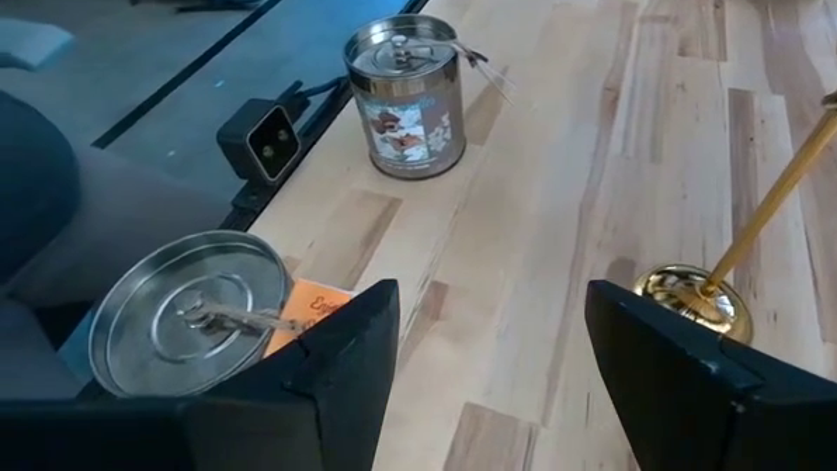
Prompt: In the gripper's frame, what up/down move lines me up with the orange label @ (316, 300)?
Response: Down by 3.8 cm.

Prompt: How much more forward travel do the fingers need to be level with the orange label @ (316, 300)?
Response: About 6.1 cm.

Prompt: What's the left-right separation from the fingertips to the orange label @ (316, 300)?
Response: Left by 6.7 cm.

